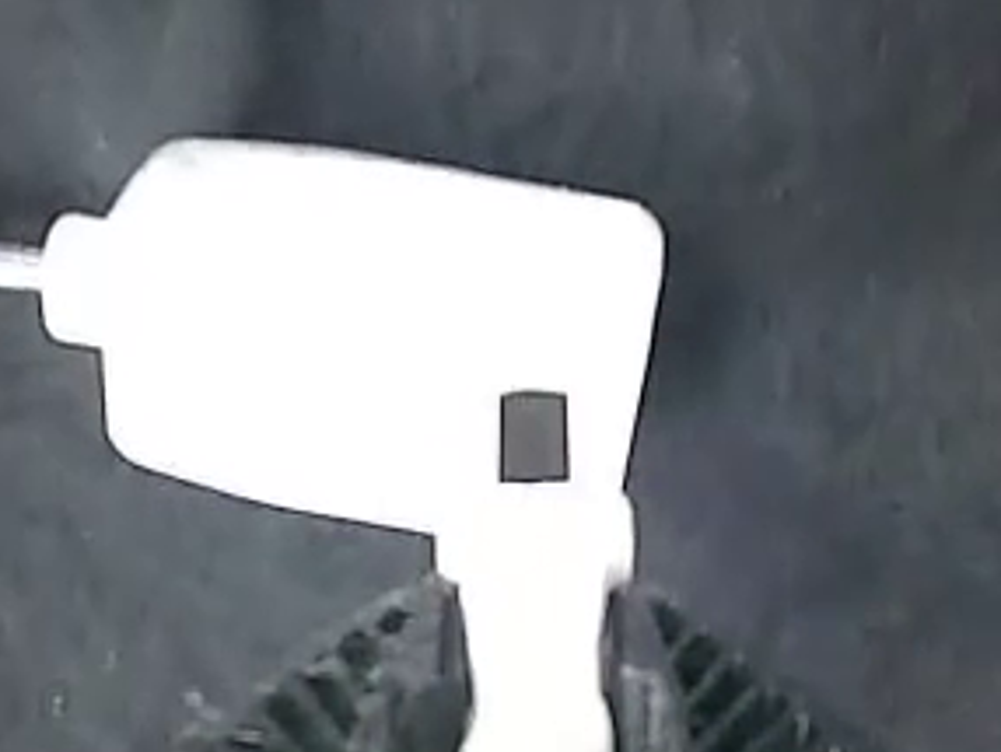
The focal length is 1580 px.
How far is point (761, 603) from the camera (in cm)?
18.2
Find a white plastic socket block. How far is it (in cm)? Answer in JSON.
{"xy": [316, 320], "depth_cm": 14.4}
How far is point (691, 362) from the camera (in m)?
0.163
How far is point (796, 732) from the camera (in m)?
0.111
